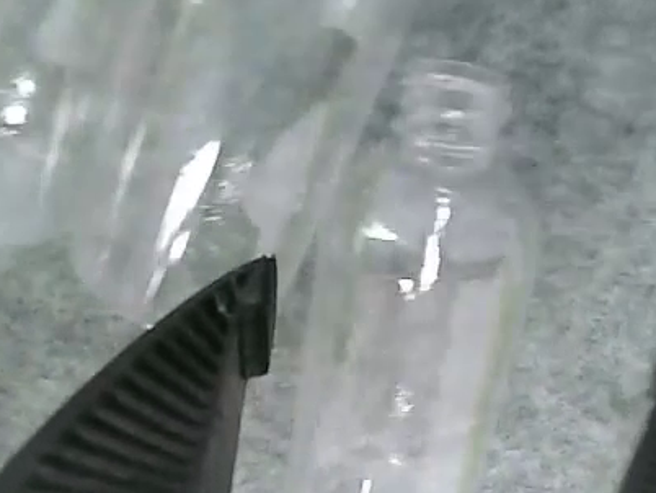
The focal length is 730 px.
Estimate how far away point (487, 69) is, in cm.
15.2
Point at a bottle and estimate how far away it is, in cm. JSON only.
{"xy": [425, 260], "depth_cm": 16.8}
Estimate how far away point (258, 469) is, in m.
0.190
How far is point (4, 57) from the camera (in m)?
0.149
